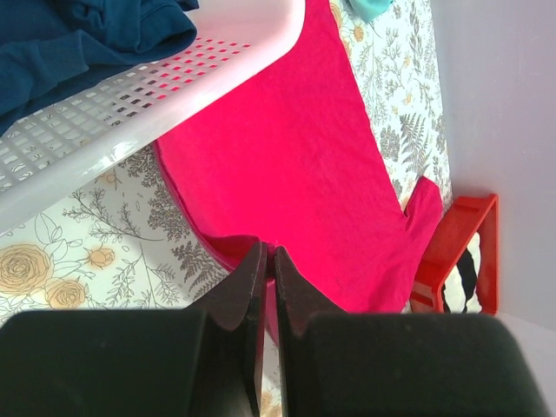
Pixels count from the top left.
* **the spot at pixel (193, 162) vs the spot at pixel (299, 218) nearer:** the spot at pixel (193, 162)
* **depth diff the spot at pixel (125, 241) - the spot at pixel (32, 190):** 13.7 cm
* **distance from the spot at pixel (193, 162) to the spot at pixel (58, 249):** 13.1 cm
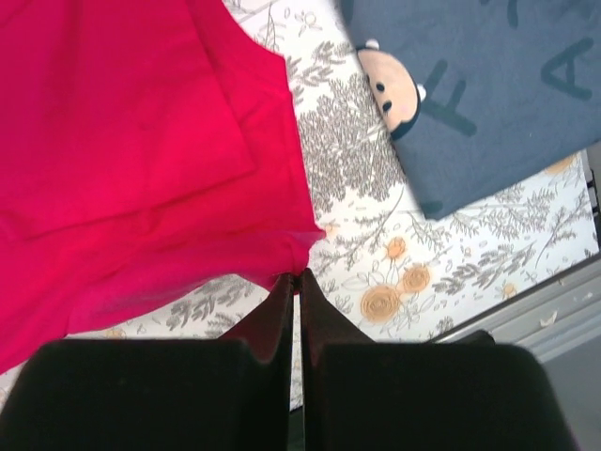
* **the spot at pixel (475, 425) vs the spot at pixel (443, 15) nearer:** the spot at pixel (475, 425)
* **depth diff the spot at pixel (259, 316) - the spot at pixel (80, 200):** -18.1 cm
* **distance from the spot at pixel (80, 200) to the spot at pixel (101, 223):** 2.3 cm
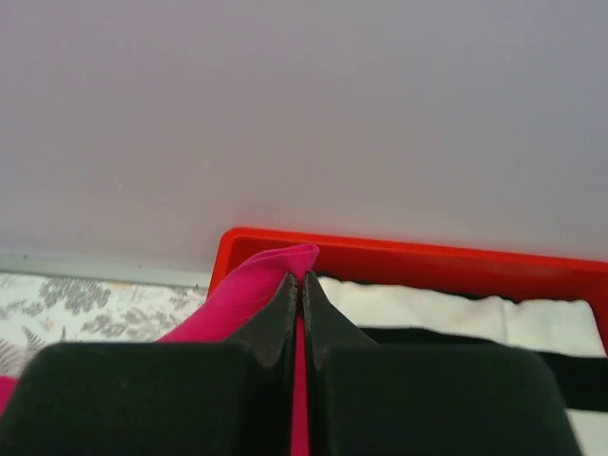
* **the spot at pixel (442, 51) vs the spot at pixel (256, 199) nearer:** the spot at pixel (442, 51)
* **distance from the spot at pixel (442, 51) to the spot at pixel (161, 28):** 18.2 cm
